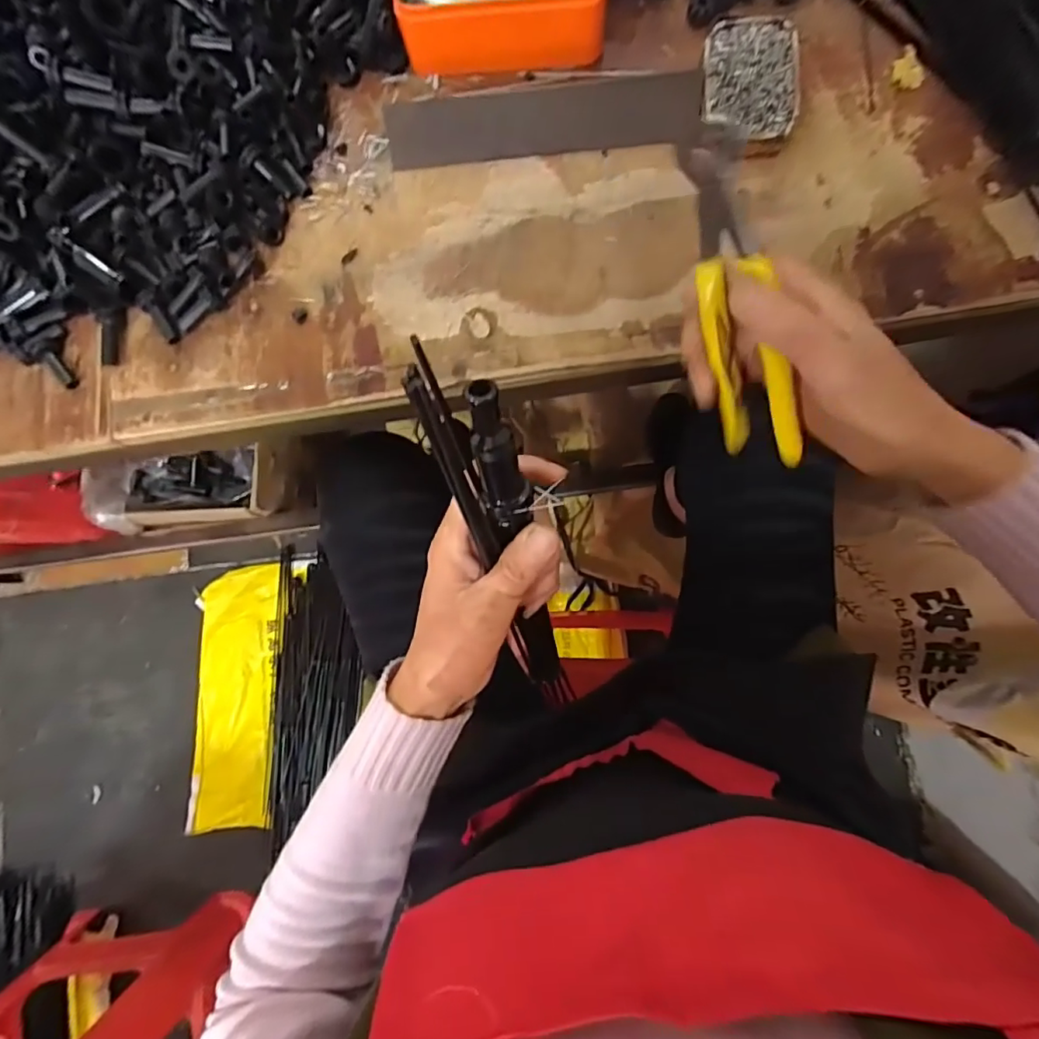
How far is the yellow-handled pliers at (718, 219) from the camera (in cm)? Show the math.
Opposite edges: (725, 122), (788, 468)
Real size across the line of sight ≈ 17.6 cm
Apparent size = √((788 − 725)² + (468 − 122)²) = 352 px
Focal length ≈ 540 px
Depth = focal length × real size / apparent size = 540 × 17.6 / 352 = 27.0 cm
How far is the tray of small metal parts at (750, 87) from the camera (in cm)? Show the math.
Opposite edges: (750, 15), (750, 144)
Real size across the line of sight ≈ 8.8 cm
Apparent size = 144 − 15 = 129 px
Depth = focal length × real size / apparent size = 540 × 8.8 / 129 = 36.8 cm
